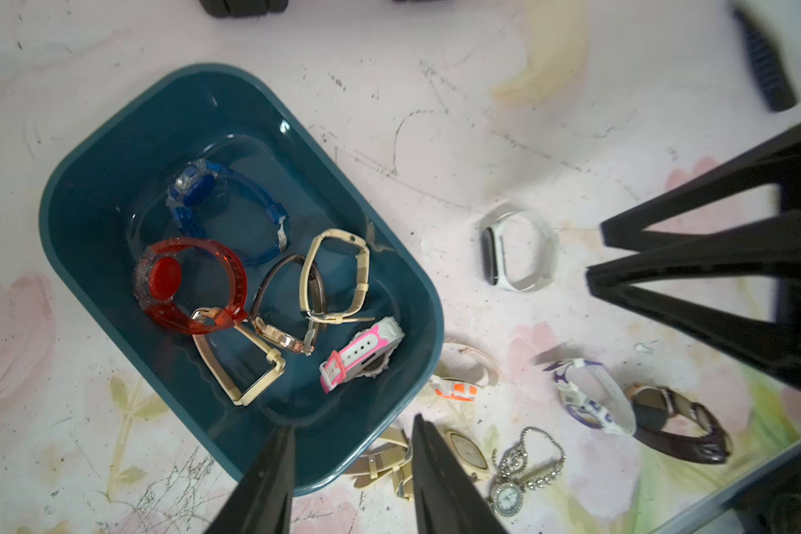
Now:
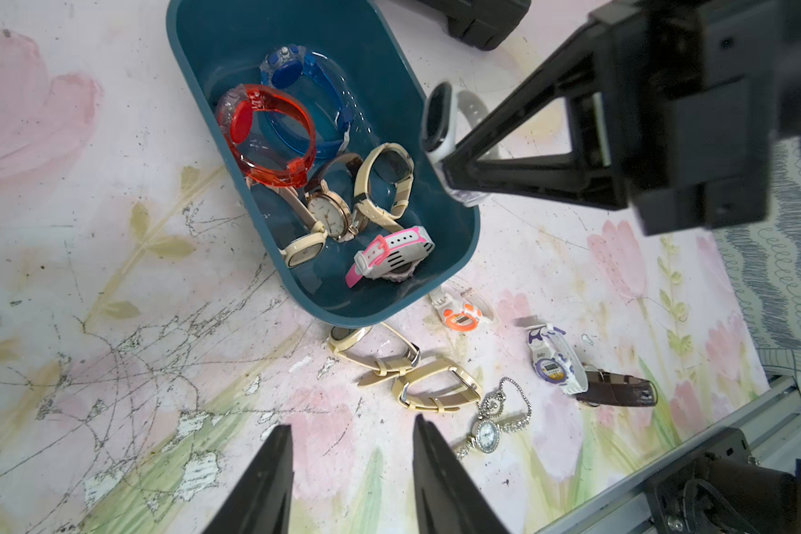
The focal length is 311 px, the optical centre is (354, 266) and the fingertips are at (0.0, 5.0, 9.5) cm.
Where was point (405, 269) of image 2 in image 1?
[378, 363]
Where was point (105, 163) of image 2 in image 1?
[75, 351]
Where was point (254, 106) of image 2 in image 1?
[171, 256]
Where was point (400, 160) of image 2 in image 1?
[346, 243]
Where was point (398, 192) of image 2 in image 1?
[358, 268]
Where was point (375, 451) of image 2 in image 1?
out of view
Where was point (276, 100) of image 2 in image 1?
[189, 243]
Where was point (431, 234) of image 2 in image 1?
[400, 314]
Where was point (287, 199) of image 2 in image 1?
[239, 330]
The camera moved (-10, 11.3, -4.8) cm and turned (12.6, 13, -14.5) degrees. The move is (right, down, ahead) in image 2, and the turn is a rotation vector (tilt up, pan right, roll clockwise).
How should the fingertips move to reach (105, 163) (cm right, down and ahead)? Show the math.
Match in image 1: (75, 351)
Lens distortion: small
Without the rotation = (75, 351) rotated by (-12.6, -13, 14.5) degrees = (-151, 354)
Parallax in x = -151 - 105 = -256 px
Pixels from centre = -151 - 354 = -505 px
Depth = (focal length * move right - pixels from centre * move ahead) / parallax = (311 * (-10) - (-505) * (-4.8)) / (-256) = (-3110 - 2424) / (-256) = -5534 / (-256) = 21.6 cm
Right of the camera ≈ -17.3 cm
Down from the camera ≈ -6.7 cm
Offset = (right, down, depth) - fingertips = (-17.3, -6.7, 21.6) - (0.0, 5.0, 9.5) = (-17.3, -11.7, 12.1) cm
Between the fingers? no
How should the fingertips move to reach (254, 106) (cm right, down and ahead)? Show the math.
Match in image 1: (171, 256)
Lens distortion: small
Without the rotation = (171, 256) rotated by (-12.6, -13, 14.5) degrees = (61, 264)
Parallax in x = 61 - 254 = -193 px
Pixels from centre = 61 - 354 = -293 px
Depth = (focal length * move right - pixels from centre * move ahead) / parallax = (311 * (-10) - (-293) * (-4.8)) / (-193) = (-3110 - 1406.4) / (-193) = -4516.4 / (-193) = 23.4 cm
Right of the camera ≈ -7.5 cm
Down from the camera ≈ -11.3 cm
Offset = (right, down, depth) - fingertips = (-7.5, -11.3, 23.4) - (0.0, 5.0, 9.5) = (-7.5, -16.3, 13.9) cm
Between the fingers? no
